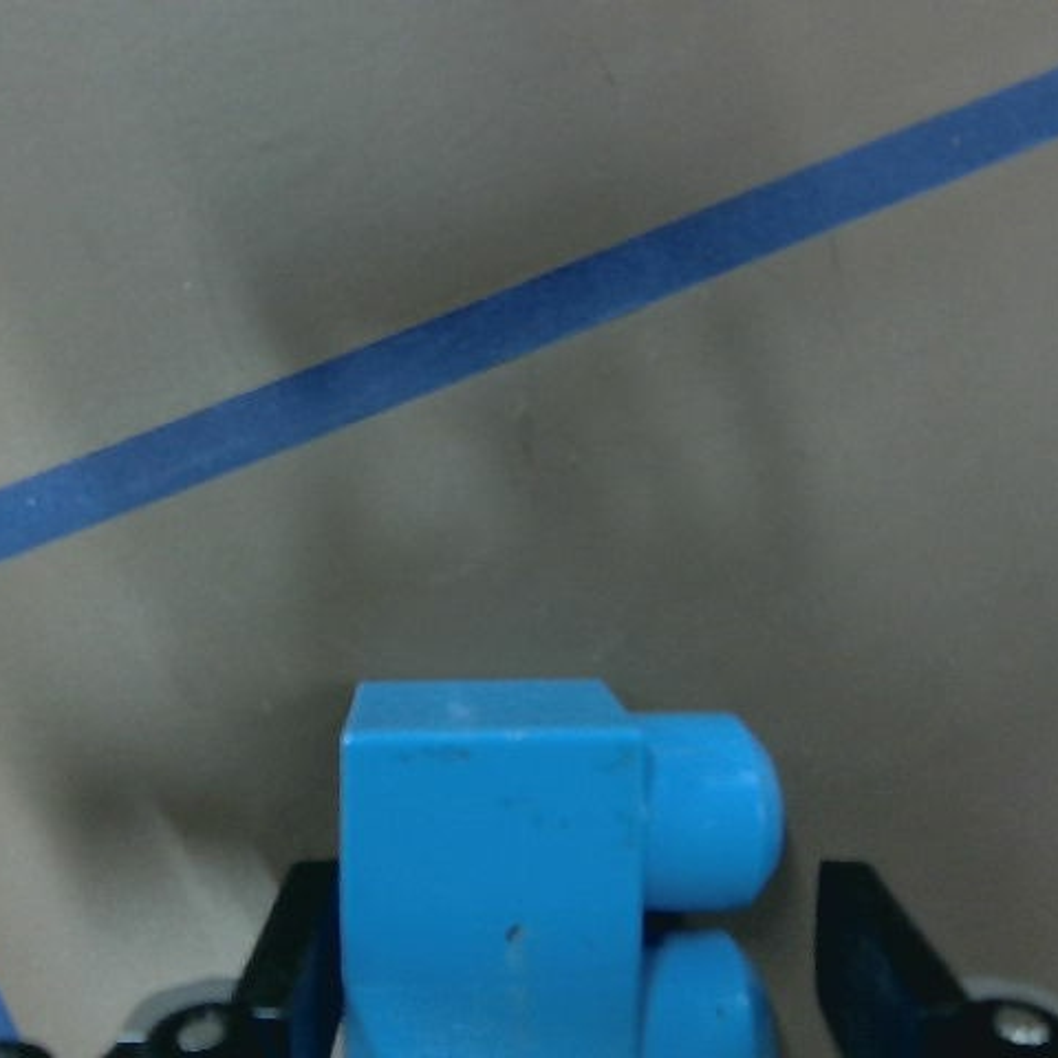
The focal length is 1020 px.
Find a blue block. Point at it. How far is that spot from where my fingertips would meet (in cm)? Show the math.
Where the fingertips would meet: pixel (589, 898), depth ≈ 16.0 cm
Blue block: pixel (521, 816), depth ≈ 13.0 cm
Ahead = object depth - fingertip depth = 13.0 - 16.0 = -3.0 cm
Right of the fingertips ≈ -1.1 cm
Down from the fingertips ≈ -2.2 cm
Distance = sqrt(ahead^2 + right^2 + down^2) = sqrt((-3.0)^2 + (-1.1)^2 + (-2.2)^2) = 3.9 cm
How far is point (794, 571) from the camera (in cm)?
15.9
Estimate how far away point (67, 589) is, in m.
0.15
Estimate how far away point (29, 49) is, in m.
0.15
